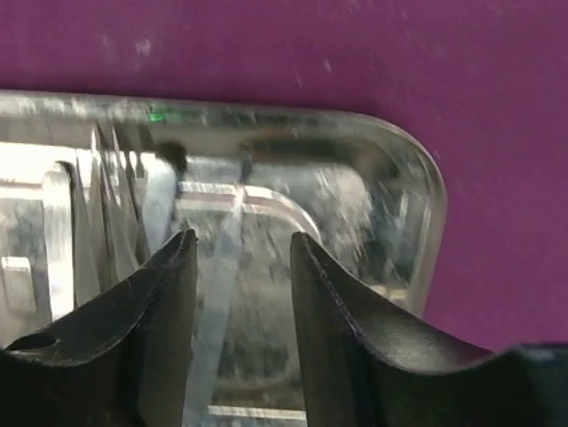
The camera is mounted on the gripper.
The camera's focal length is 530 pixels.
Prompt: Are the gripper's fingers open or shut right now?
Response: Open, with a gap between them.

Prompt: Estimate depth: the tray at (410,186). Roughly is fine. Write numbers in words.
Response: eighteen centimetres

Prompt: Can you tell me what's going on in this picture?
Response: A dark two-fingered gripper hovers over a shiny metal tray holding several slender metal tools, all on a purple surface.

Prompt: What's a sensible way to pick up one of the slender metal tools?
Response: Grip it gently across its narrow width.

